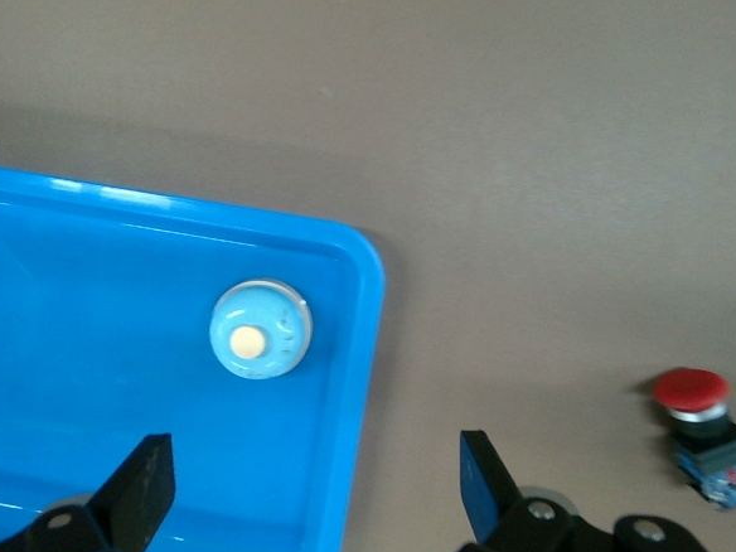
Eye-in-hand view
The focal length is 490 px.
Q: I need the distance from the fingertips to the blue tray at (83, 289).
A) 13.0 centimetres B) 24.1 centimetres
A: B)
